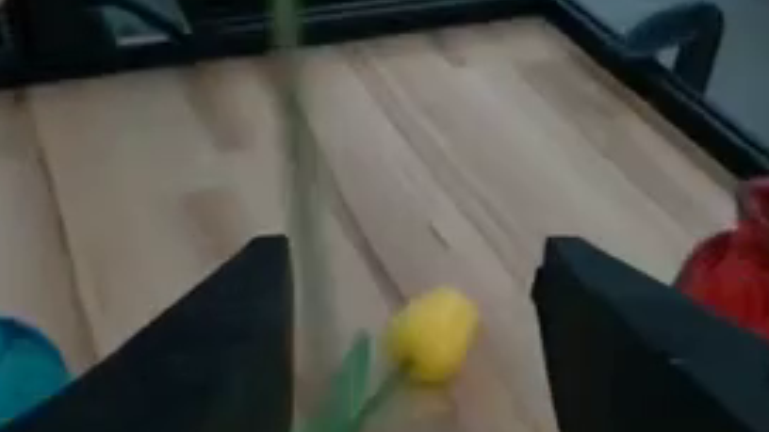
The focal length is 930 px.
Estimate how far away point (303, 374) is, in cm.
40.4
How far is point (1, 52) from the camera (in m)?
0.570
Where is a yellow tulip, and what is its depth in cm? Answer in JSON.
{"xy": [433, 323], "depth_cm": 40.2}
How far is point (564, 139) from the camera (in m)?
0.574
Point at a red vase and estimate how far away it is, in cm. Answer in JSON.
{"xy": [742, 269], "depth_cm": 36.8}
